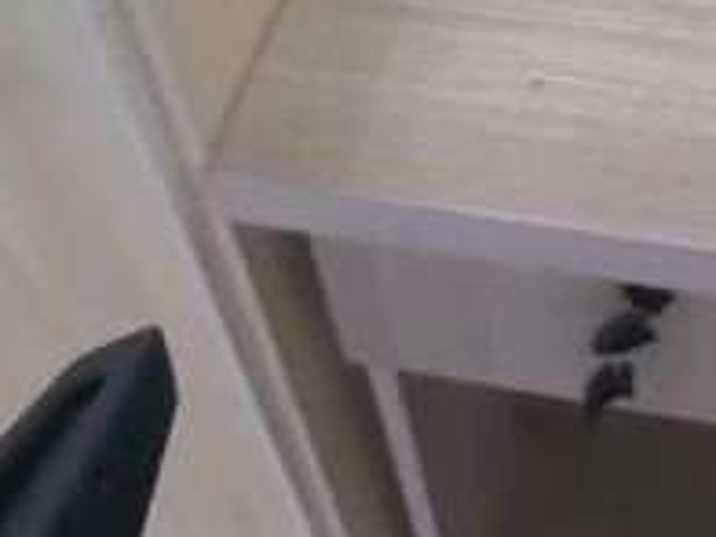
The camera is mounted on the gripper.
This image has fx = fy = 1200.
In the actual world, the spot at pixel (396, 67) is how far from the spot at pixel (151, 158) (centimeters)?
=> 10.5 centimeters
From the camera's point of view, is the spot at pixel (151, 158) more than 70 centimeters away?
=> no
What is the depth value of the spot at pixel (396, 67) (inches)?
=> 19.2 inches
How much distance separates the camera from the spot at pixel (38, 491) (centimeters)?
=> 10.5 centimeters
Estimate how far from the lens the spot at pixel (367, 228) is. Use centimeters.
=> 46.3 centimeters
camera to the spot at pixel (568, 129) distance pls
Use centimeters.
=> 45.7 centimeters
